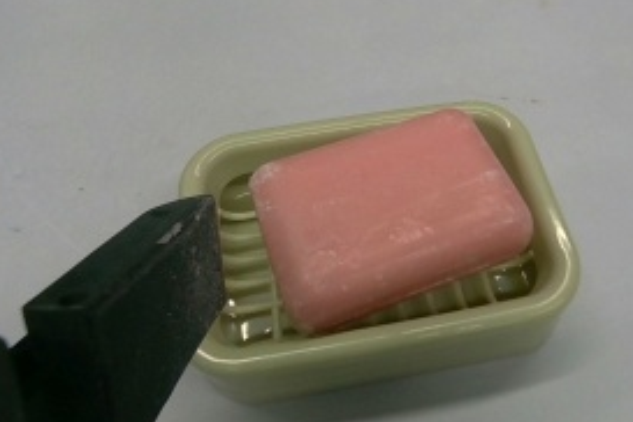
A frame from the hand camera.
Considering only the image's vertical axis, the way the pink soap bar lies from the green soap dish at pixel (478, 321) is up.
The direction the green soap dish at pixel (478, 321) must move sideways to be horizontally centred in the image is left.
